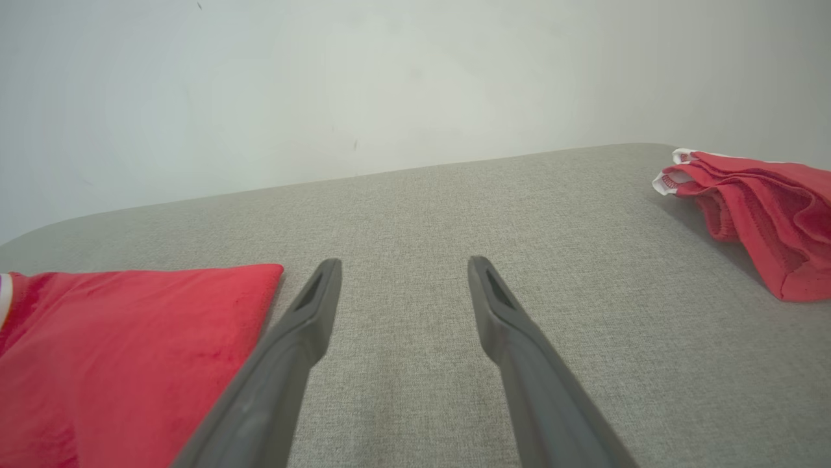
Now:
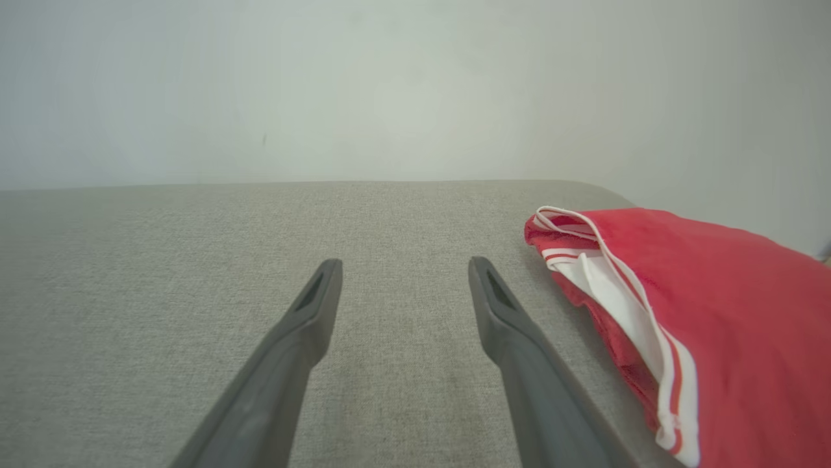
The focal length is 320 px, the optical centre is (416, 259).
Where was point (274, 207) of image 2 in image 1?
[385, 185]
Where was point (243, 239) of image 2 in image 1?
[372, 205]
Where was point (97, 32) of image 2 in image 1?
[230, 75]
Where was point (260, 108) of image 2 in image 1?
[353, 119]
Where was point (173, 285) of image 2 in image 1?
[336, 234]
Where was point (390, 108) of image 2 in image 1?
[459, 104]
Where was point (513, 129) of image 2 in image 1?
[573, 106]
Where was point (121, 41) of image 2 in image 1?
[247, 80]
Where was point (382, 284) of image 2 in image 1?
[484, 221]
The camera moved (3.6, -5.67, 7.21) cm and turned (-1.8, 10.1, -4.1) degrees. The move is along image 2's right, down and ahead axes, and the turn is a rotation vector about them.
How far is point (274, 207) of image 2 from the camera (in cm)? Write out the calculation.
Same point in image 1: (385, 185)
Lens distortion: small
With the camera's turn undone = (385, 185) rotated by (1.8, -10.1, 4.1) degrees = (332, 168)
Shift in x = 332 - 274 = 58 px
Pixels from centre = 332 - 416 = -84 px
Depth = (focal length * move right - pixels from centre * move ahead) / shift = (320 * 3.6 - (-84) * 7.21) / 58 = (1152 - (-605.64)) / 58 = 1757.64 / 58 = 30.3 cm
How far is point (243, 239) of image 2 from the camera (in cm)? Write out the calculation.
Same point in image 1: (372, 205)
Lens distortion: small
With the camera's turn undone = (372, 205) rotated by (1.8, -10.1, 4.1) degrees = (317, 187)
Shift in x = 317 - 243 = 74 px
Pixels from centre = 317 - 416 = -99 px
Depth = (focal length * move right - pixels from centre * move ahead) / shift = (320 * 3.6 - (-99) * 7.21) / 74 = (1152 - (-713.79)) / 74 = 1865.79 / 74 = 25.2 cm
